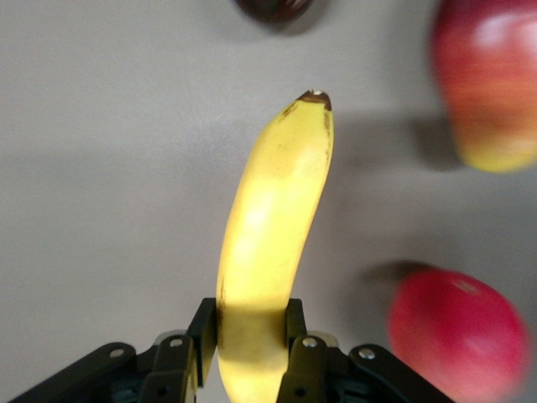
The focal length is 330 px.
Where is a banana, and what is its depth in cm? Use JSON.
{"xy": [286, 171], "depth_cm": 12.6}
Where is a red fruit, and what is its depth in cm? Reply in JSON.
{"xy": [454, 329], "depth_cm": 18.2}
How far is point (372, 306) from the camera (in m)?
0.26
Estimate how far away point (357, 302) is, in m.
0.26
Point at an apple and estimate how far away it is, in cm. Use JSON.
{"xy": [483, 44], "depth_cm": 16.0}
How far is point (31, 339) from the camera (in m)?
0.32
